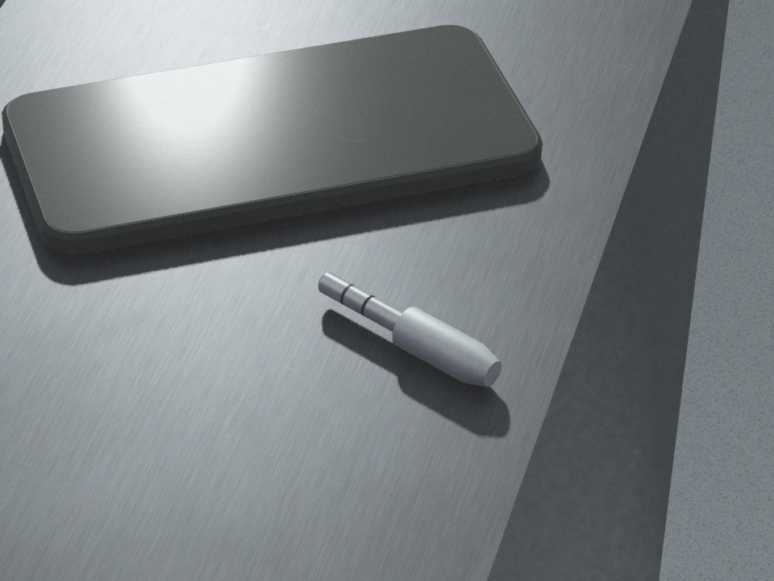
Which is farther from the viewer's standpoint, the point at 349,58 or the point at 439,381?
the point at 349,58

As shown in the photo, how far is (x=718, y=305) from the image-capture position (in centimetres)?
293.8

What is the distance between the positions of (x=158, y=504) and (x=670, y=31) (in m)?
0.268

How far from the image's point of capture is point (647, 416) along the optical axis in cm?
102.1

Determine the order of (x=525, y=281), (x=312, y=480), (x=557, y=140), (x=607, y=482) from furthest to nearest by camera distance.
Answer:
(x=607, y=482)
(x=557, y=140)
(x=525, y=281)
(x=312, y=480)

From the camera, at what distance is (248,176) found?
808mm

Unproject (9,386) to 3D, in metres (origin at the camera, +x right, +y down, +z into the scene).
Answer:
(-0.103, 0.026, 0.747)

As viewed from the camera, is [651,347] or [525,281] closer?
[525,281]

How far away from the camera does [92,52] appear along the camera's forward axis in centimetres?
86.9

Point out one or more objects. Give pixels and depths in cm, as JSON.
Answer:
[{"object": "plug", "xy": [420, 334], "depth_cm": 75.2}]

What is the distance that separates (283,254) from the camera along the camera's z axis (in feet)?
2.603

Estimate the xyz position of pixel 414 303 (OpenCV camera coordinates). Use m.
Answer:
(0.008, 0.004, 0.778)

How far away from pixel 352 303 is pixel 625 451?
0.748 feet

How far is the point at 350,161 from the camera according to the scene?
2.673 ft

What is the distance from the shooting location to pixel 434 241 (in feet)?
2.623

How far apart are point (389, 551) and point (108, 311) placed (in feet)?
0.400

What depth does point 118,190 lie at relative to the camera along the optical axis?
0.801 meters

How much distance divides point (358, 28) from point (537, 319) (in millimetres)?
152
